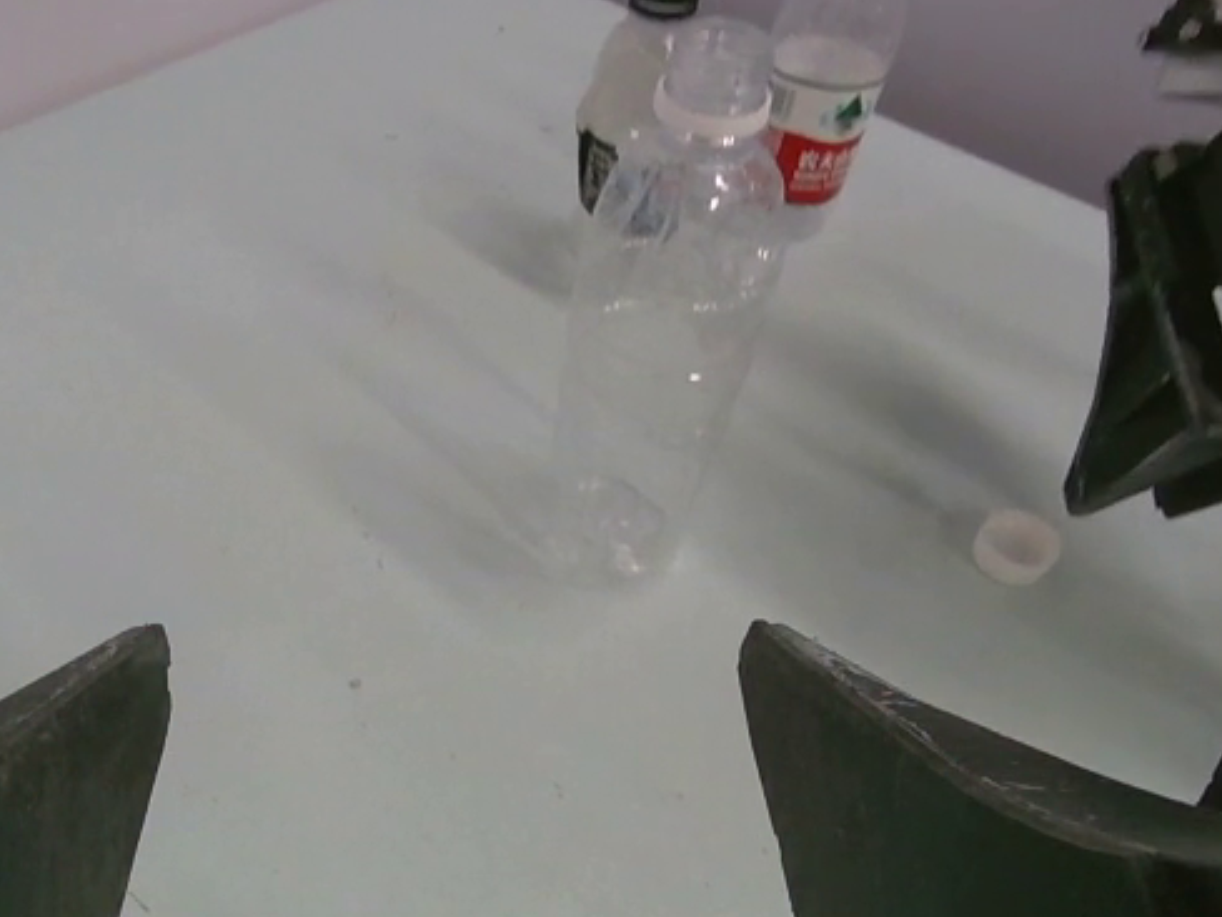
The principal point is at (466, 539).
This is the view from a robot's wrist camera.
[request] I need the 3D location of the bottle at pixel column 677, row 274 in the camera's coordinate frame (x right, y up, z backward). What is it in inches?
[reply] [2.4, 3.0, -11.2]
